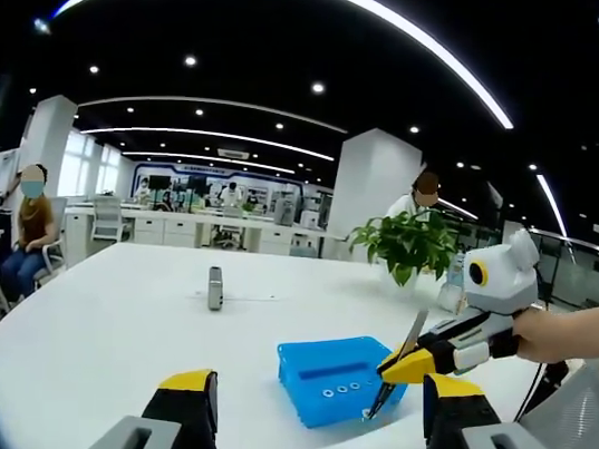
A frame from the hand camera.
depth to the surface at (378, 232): 783 millimeters.
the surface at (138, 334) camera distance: 305 millimeters.
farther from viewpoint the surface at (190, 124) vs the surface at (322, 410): The surface at (190, 124).
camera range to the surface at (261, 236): 2732 millimeters.
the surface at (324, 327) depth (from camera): 470 millimeters.
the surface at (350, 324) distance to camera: 500 millimeters.
